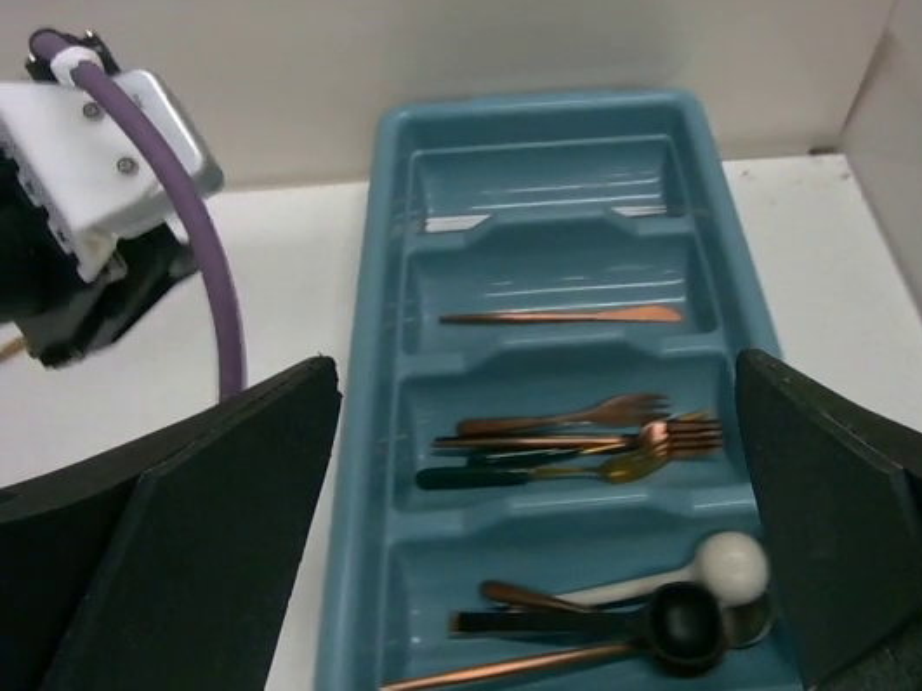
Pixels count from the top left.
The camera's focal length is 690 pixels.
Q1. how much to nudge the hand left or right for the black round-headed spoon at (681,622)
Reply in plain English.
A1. From here, 80 mm right.

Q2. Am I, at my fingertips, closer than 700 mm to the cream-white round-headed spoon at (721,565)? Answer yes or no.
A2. Yes

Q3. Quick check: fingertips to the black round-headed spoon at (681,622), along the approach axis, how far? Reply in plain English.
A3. That'd be 25 mm.

